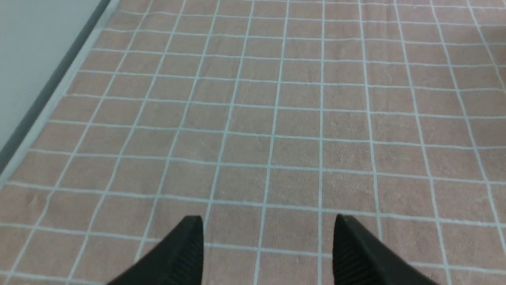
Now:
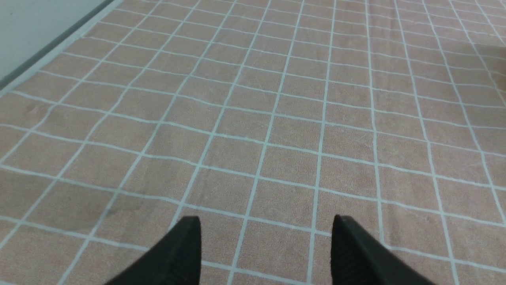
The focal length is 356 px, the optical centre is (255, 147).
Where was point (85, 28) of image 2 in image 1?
[66, 81]
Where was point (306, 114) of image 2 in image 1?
[303, 160]
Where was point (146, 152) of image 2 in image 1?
[148, 237]
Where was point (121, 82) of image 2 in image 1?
[112, 151]
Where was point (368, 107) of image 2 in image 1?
[367, 140]
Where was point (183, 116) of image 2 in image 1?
[179, 185]
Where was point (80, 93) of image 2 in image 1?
[74, 172]
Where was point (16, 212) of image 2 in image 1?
out of view
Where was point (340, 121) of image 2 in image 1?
[338, 164]
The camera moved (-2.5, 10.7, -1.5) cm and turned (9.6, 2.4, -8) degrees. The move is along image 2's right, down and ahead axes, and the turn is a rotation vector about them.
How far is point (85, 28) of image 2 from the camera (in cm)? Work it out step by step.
In image 1: (66, 81)
Lens distortion: small
Corrected for the turn = (66, 81) rotated by (-9.6, -2.4, 8) degrees = (58, 114)
Parallax in y = 114 − 28 = 86 px
Pixels from centre = 114 − 147 = -33 px
Depth = (focal length × move down − pixels from centre × move ahead) ÷ parallax = (356 × 10.7 − (-33) × (-1.5)) ÷ 86 = (3809.2 − 49.5) ÷ 86 = 3759.7 ÷ 86 = 43.7 cm
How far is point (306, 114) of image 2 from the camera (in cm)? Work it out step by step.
In image 1: (303, 160)
Lens distortion: small
Corrected for the turn = (303, 160) rotated by (-9.6, -2.4, 8) degrees = (282, 226)
Parallax in y = 226 − 114 = 112 px
Pixels from centre = 226 − 147 = 79 px
Depth = (focal length × move down − pixels from centre × move ahead) ÷ parallax = (356 × 10.7 − 79 × (-1.5)) ÷ 112 = (3809.2 − (-118.5)) ÷ 112 = 3927.7 ÷ 112 = 35.1 cm
